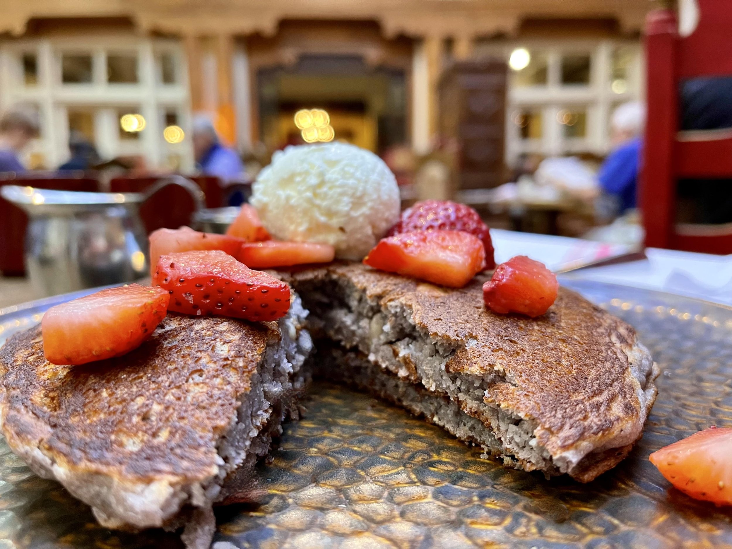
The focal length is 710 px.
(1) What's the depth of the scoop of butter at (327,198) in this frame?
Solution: 22.9 cm.
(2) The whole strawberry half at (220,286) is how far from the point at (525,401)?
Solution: 7.9 cm.
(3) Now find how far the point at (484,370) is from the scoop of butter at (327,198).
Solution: 8.4 cm.
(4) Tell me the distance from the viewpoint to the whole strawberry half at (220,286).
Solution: 17.8 cm.
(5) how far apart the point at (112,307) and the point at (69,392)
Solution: 2.2 cm.
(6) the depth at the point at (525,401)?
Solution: 16.4 cm.
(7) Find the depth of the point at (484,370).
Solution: 17.4 cm.
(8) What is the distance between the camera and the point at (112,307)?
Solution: 16.0 cm.
